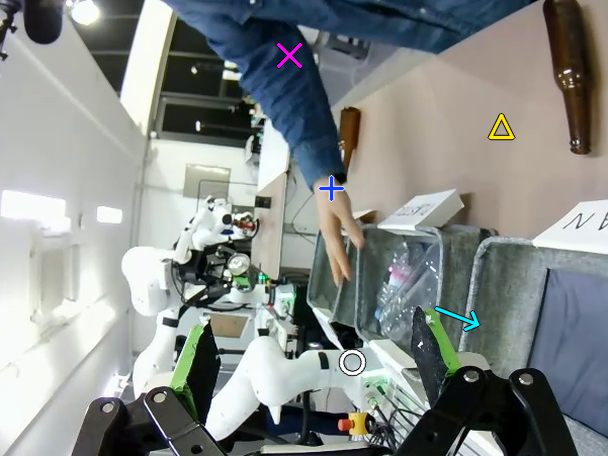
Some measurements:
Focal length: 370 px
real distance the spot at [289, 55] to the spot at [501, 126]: 14 inches
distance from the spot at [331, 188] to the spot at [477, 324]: 12 inches
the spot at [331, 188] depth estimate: 23 inches
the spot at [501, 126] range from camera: 19 inches
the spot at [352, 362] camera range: 36 inches
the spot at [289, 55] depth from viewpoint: 23 inches
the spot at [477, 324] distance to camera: 15 inches
